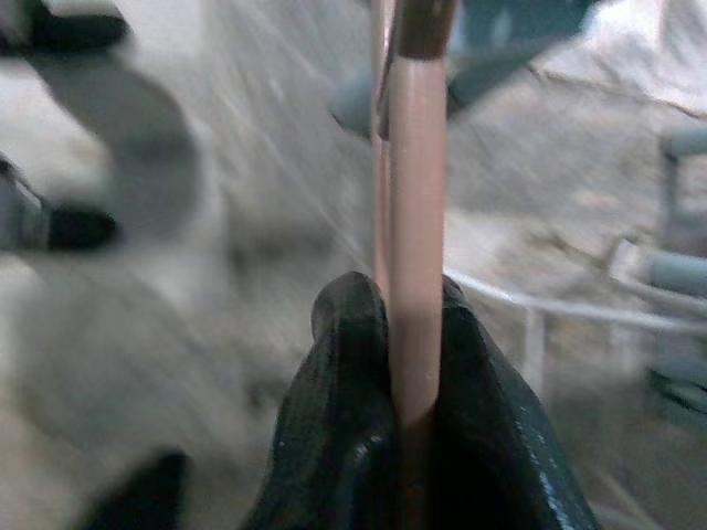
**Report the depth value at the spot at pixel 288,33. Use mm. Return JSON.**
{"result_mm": 732}

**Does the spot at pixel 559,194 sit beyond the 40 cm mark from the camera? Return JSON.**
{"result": true}

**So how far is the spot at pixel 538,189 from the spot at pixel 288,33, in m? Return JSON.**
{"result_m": 0.584}

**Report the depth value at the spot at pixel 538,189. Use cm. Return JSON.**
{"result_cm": 93.9}

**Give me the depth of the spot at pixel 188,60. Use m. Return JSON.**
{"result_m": 0.683}

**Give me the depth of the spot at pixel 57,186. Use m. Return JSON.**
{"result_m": 0.631}

